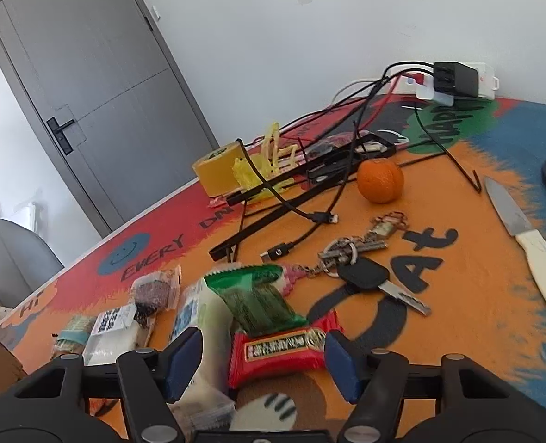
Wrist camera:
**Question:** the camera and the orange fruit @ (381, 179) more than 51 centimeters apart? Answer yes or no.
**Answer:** no

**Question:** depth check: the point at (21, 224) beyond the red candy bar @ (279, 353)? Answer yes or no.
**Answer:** yes

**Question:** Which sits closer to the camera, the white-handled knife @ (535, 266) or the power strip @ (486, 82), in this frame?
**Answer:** white-handled knife

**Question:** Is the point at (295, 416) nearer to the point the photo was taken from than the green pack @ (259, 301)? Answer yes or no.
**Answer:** yes

